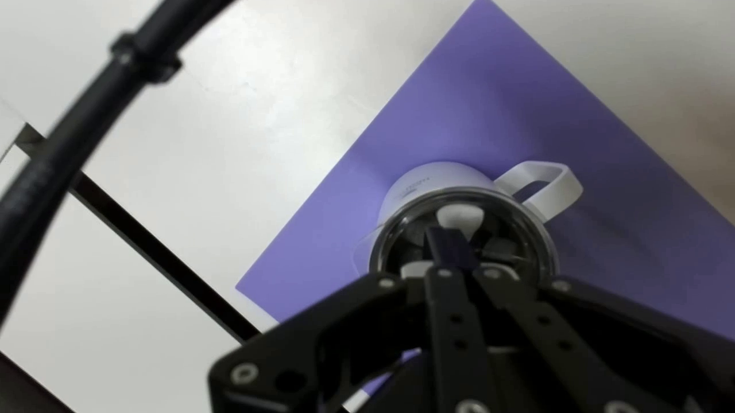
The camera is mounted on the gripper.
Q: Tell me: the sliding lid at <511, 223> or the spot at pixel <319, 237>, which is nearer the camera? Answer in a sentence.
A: Between the sliding lid at <511, 223> and the spot at pixel <319, 237>, the lens is nearest to the sliding lid at <511, 223>.
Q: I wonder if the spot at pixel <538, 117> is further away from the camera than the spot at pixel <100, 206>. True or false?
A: False
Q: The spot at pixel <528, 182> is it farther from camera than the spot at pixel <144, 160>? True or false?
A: False
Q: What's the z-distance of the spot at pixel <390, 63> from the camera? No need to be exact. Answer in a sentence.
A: The camera sees the spot at pixel <390, 63> at a depth of 0.27 m.
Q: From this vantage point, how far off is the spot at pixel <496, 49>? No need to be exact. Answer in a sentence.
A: The distance from the camera to the spot at pixel <496, 49> comes out to 0.26 m.
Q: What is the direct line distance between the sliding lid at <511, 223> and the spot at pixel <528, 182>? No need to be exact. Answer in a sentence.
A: distance from the sliding lid at <511, 223> to the spot at pixel <528, 182> is roughly 0.05 m
